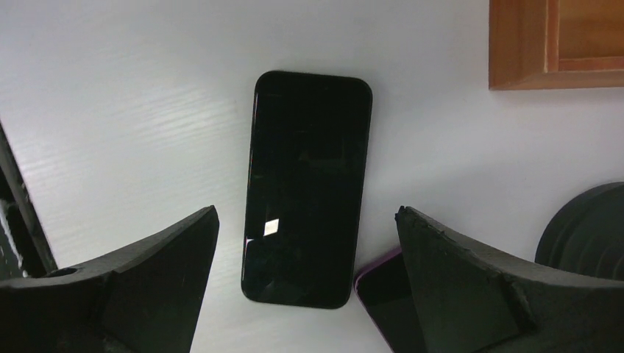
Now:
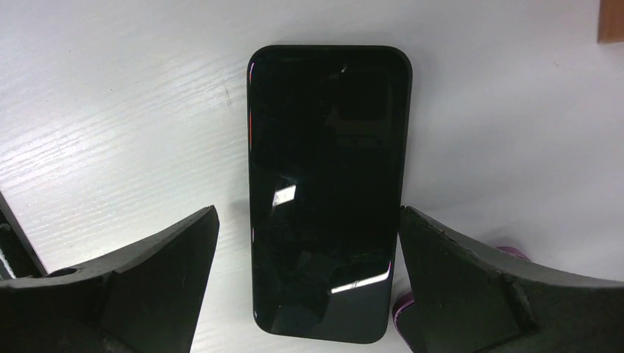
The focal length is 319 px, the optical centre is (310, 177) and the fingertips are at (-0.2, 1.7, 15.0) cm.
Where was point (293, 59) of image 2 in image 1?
[290, 82]
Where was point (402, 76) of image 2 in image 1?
[365, 99]
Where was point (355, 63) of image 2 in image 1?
[333, 88]
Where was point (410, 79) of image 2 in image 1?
[370, 103]
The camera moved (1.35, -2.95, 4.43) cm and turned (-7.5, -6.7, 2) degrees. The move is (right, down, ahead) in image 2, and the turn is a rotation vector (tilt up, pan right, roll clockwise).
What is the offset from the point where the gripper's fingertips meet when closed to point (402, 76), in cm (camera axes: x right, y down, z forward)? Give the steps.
In image 1: (365, 99)
Lens distortion: small
Corrected for the turn = (365, 99) rotated by (7.5, 6.7, -2) degrees = (404, 47)
Shift in y = 47 - 76 = -29 px
Pixels from centre = 47 - 177 = -130 px
Depth = (focal length * move down - pixels from centre * move ahead) / shift = (319 * (-2.95) - (-130) * 4.43) / (-29) = (-941.05 - (-575.9)) / (-29) = -365.15 / (-29) = 12.6 cm
Right of the camera = (x - centre x) * depth / focal length = (402 - 310) * 12.6 / 319 = 3.6 cm
Down from the camera = (y - centre y) * depth / focal length = (76 - 177) * 12.6 / 319 = -4.0 cm
Offset = (right, down, depth) - fingertips = (3.6, -4.0, 12.6) - (-0.2, 1.7, 15.0) = (3.8, -5.7, -2.4) cm
Between the fingers? no
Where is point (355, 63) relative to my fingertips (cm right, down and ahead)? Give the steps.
In image 1: (333, 88)
Lens distortion: small
Corrected for the turn = (333, 88) rotated by (7.5, 6.7, -2) degrees = (369, 38)
Shift in y = 38 - 63 = -25 px
Pixels from centre = 38 - 177 = -139 px
Depth = (focal length * move down - pixels from centre * move ahead) / shift = (319 * (-2.95) - (-139) * 4.43) / (-25) = (-941.05 - (-615.77)) / (-25) = -325.28 / (-25) = 13.0 cm
Right of the camera = (x - centre x) * depth / focal length = (355 - 310) * 13.0 / 319 = 1.8 cm
Down from the camera = (y - centre y) * depth / focal length = (63 - 177) * 13.0 / 319 = -4.6 cm
Offset = (right, down, depth) - fingertips = (1.8, -4.6, 13.0) - (-0.2, 1.7, 15.0) = (2.0, -6.3, -2.0) cm
Between the fingers? no
